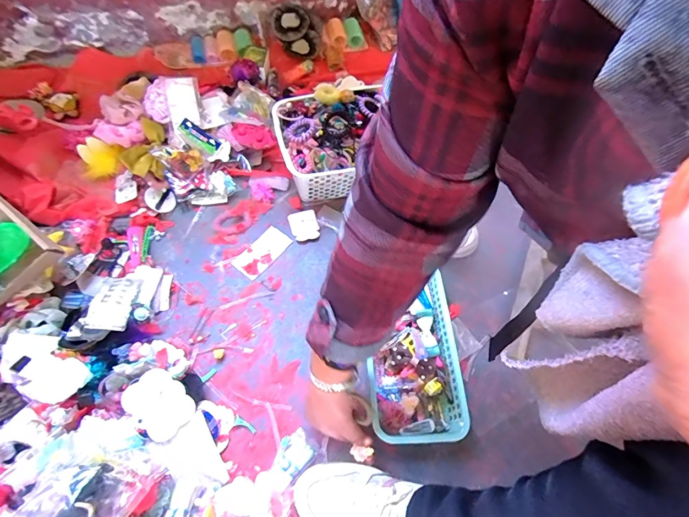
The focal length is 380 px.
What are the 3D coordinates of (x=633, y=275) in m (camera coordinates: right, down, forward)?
(0.099, 0.006, 0.130)

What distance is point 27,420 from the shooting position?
46.4 cm

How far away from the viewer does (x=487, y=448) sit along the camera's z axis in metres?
0.53

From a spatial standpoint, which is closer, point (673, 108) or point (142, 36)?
point (673, 108)

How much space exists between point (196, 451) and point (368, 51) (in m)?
0.99

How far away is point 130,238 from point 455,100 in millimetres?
617

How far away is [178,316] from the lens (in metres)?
0.60

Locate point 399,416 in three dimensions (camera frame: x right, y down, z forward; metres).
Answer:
(0.074, 0.214, 0.518)

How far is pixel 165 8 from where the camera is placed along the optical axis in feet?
2.88

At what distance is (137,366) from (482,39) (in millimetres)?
550

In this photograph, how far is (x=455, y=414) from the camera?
526 millimetres

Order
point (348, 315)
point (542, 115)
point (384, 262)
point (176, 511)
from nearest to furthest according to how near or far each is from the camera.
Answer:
1. point (542, 115)
2. point (384, 262)
3. point (348, 315)
4. point (176, 511)

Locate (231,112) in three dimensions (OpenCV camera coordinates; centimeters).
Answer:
(-22.4, -29.1, 76.0)

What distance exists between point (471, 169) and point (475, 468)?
17.73 inches

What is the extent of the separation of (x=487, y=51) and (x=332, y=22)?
992 millimetres

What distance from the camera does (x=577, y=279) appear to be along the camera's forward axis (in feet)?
0.61

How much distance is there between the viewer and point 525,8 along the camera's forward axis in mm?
148

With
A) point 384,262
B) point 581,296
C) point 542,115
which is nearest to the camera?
point 542,115

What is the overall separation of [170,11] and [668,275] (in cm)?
110.4

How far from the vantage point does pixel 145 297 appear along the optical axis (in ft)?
1.93

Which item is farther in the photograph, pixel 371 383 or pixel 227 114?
pixel 227 114

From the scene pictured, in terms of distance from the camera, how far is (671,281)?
6.4 cm

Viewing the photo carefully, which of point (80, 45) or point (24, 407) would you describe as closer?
point (24, 407)
